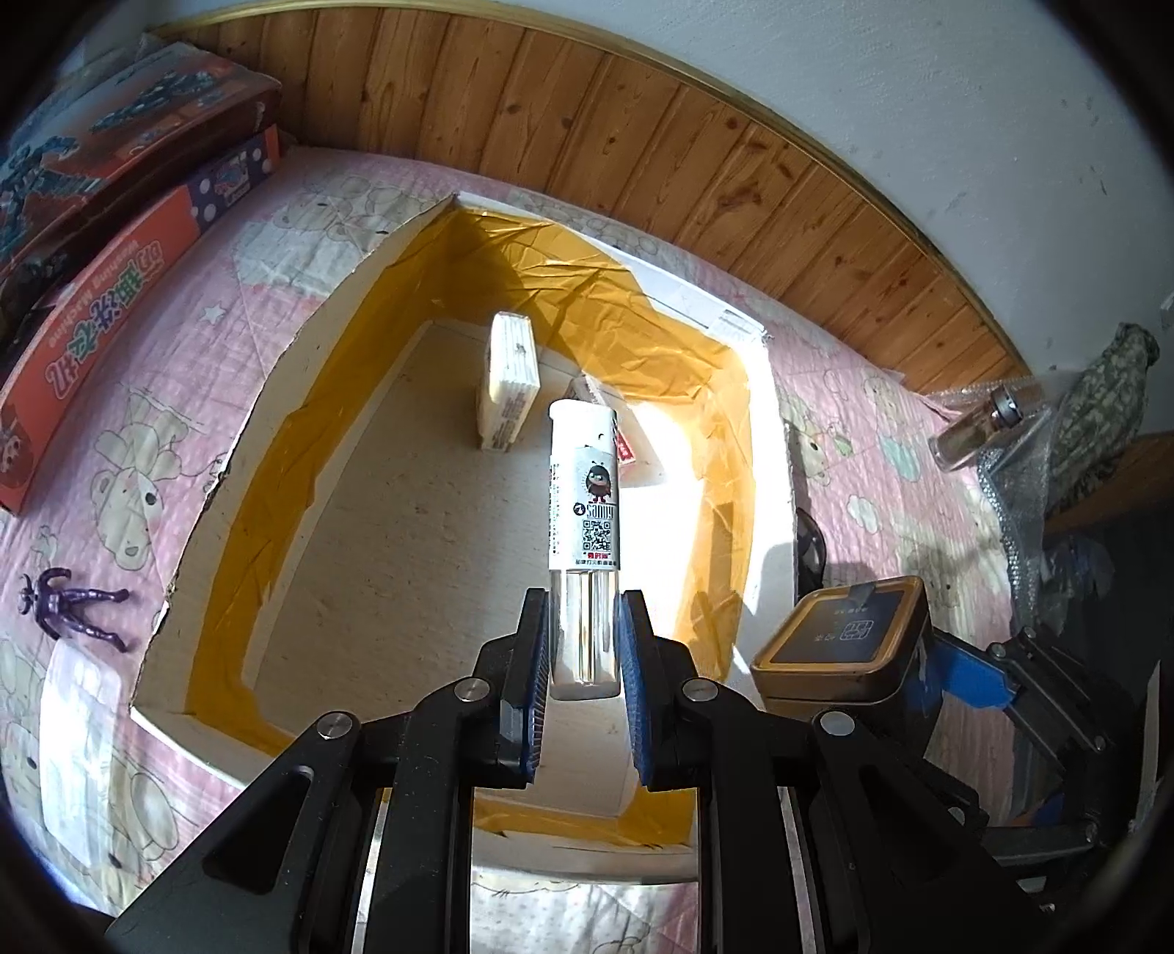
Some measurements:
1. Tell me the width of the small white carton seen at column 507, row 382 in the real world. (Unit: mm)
31
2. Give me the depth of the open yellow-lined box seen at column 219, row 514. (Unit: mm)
120
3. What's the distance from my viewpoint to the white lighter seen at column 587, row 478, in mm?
119
